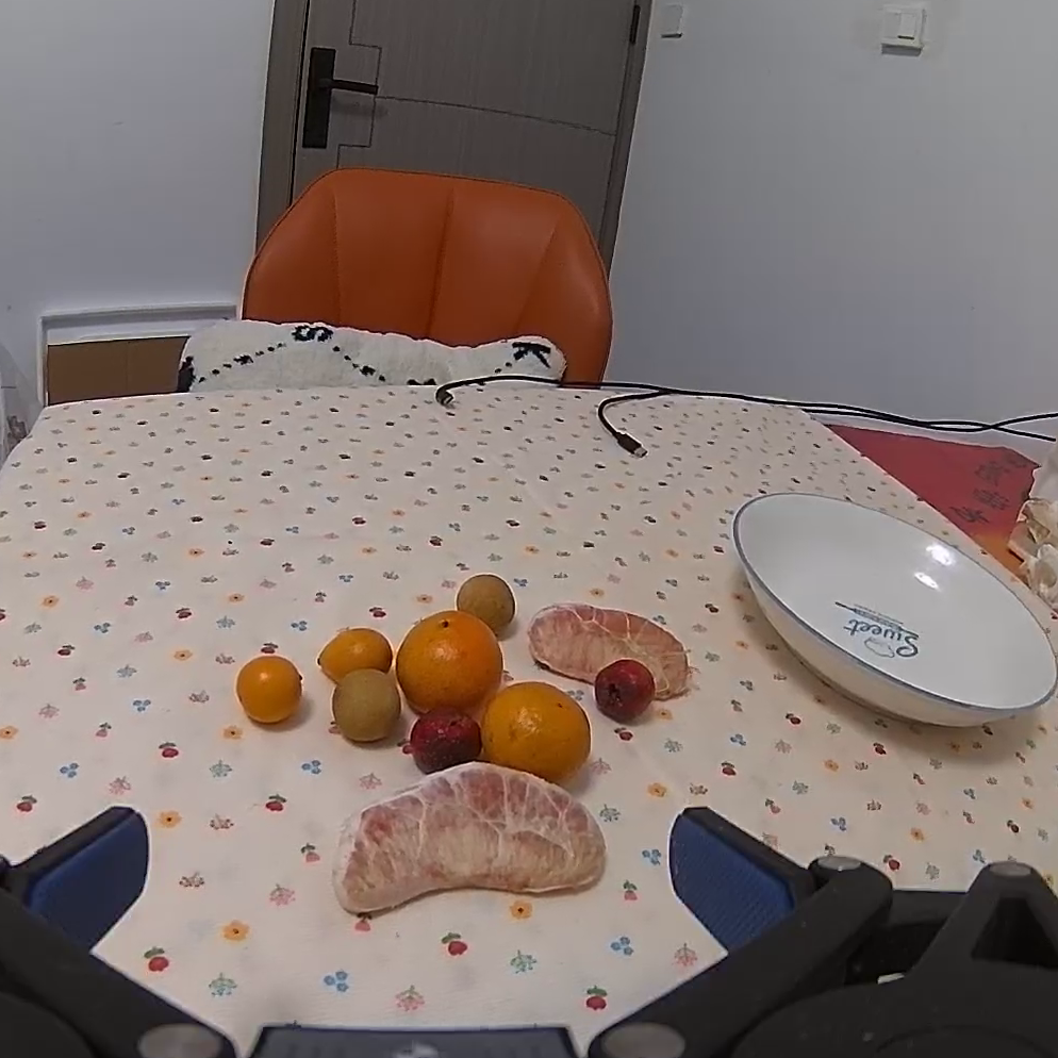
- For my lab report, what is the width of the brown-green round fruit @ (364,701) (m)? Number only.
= 0.025
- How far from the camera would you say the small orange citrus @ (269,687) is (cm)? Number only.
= 28.7
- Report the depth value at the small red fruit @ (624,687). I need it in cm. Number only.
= 30.9
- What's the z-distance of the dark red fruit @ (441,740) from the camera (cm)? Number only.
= 27.5
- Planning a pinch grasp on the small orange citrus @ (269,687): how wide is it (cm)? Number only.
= 2.5
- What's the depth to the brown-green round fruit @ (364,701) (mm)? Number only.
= 285
